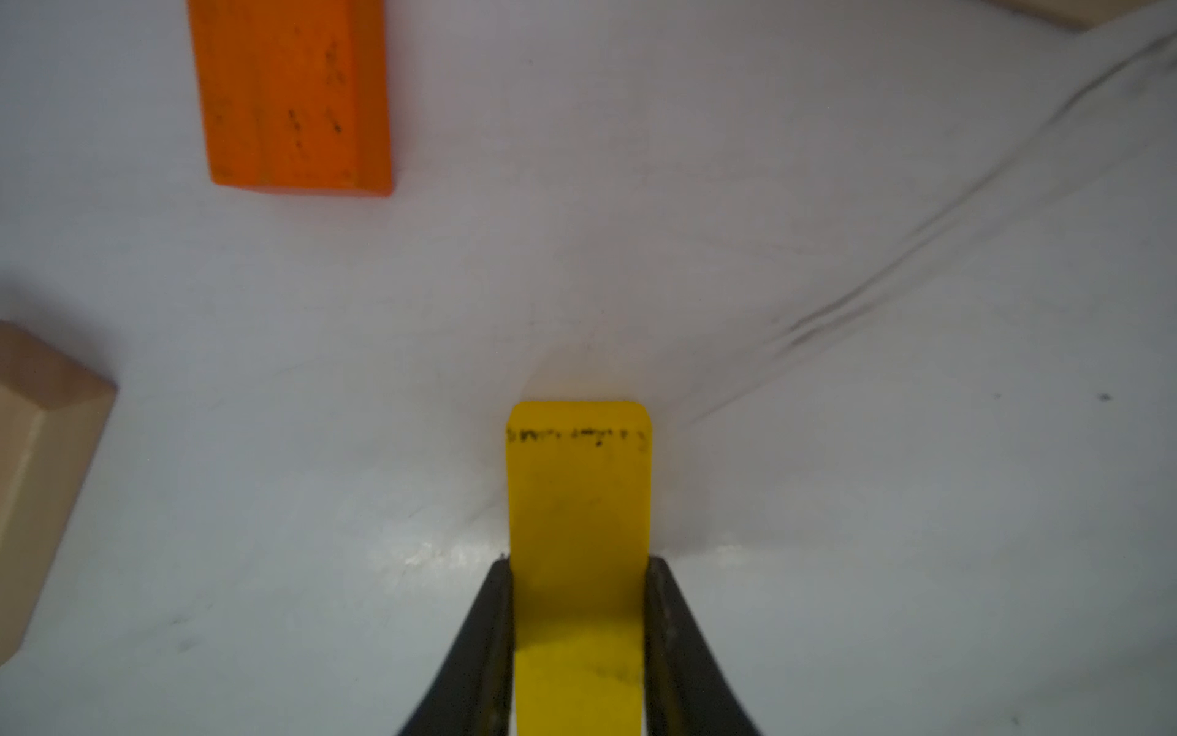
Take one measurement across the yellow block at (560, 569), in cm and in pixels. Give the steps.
Physical size ≈ 2.7 cm
Opposite edges: (512, 569), (645, 569)
Size in pixels = 645 - 512 = 133 px
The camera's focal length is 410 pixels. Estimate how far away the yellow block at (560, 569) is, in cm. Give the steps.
Distance from the camera = focal length × physical size / size in pixels = 410 × 2.7 / 133 = 8.3 cm
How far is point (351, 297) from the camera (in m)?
0.09
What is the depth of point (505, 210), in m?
0.09
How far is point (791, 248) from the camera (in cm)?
8.5
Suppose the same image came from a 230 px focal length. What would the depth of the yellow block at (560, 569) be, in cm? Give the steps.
Distance from the camera = focal length × physical size / size in pixels = 230 × 2.7 / 133 = 4.7 cm
